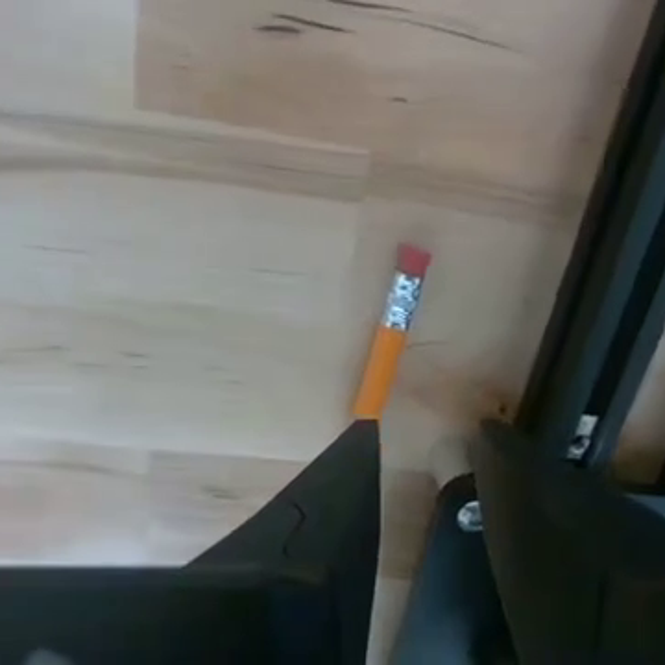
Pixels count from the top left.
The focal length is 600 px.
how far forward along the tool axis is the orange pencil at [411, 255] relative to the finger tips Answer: 2.1 inches.
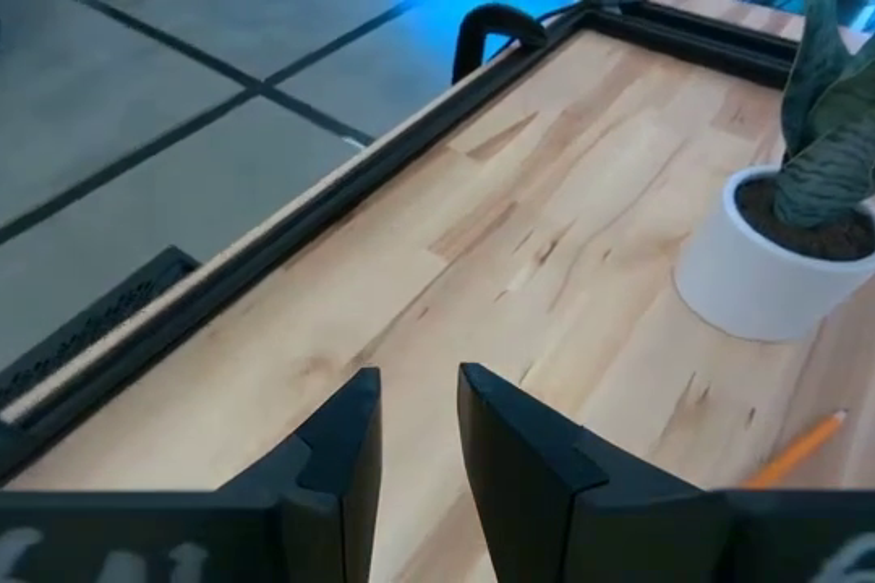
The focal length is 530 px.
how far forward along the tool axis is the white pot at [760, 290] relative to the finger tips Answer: 8.1 inches.
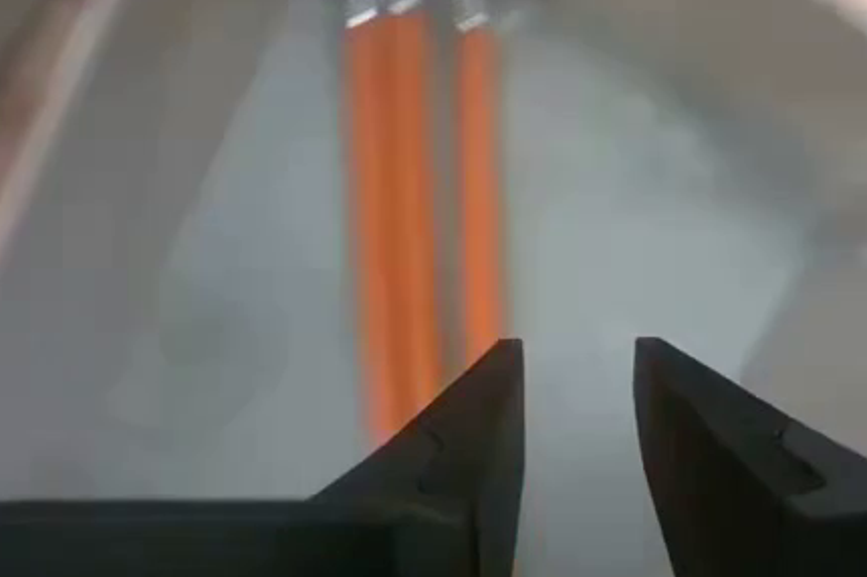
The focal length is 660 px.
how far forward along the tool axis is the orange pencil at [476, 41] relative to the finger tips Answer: 1.8 inches.
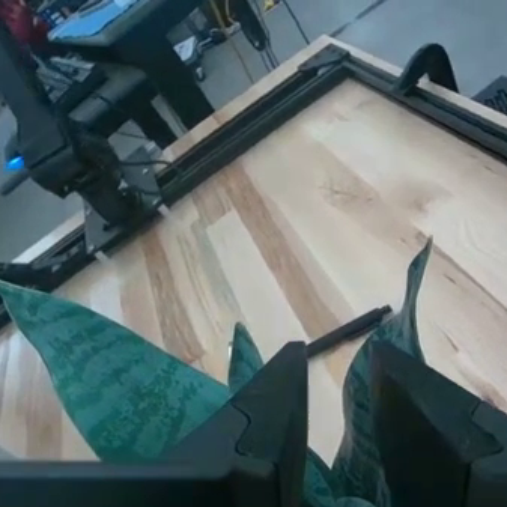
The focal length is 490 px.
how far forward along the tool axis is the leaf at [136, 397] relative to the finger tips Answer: 1.5 inches.
